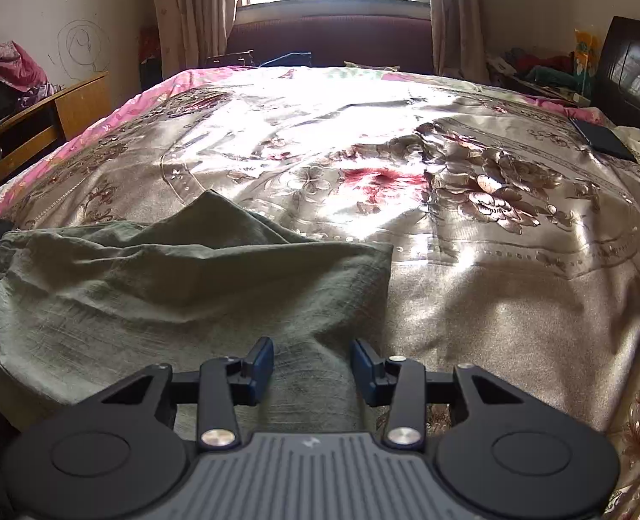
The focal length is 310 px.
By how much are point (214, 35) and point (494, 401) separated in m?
2.357

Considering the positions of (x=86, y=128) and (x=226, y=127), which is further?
(x=86, y=128)

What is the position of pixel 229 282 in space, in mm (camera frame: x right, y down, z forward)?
(-57, 14, 194)

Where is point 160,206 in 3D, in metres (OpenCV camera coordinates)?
(-0.166, -0.057, 0.298)

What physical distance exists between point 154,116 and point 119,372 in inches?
26.78

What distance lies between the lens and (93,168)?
40.6cm

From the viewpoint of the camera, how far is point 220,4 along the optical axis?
1.538 meters

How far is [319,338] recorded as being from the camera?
0.153 metres

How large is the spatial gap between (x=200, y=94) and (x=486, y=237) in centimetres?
80.1

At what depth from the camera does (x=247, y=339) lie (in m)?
0.167

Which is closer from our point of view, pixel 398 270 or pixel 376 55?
pixel 398 270

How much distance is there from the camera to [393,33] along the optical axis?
159.0cm

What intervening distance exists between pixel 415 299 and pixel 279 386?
0.360 feet

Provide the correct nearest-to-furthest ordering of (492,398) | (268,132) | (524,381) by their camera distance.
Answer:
(492,398), (524,381), (268,132)

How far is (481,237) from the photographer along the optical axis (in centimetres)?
24.6

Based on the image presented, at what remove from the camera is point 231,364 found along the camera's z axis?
3.67 inches

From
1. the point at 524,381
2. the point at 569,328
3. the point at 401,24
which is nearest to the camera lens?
the point at 524,381

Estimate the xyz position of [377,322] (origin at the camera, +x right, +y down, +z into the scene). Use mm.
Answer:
(32, 35, 174)

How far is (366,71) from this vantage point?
2.974 ft

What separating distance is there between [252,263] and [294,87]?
677mm

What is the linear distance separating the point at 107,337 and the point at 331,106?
1.784ft

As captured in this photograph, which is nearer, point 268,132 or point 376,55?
point 268,132

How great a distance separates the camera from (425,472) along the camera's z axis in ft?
0.140
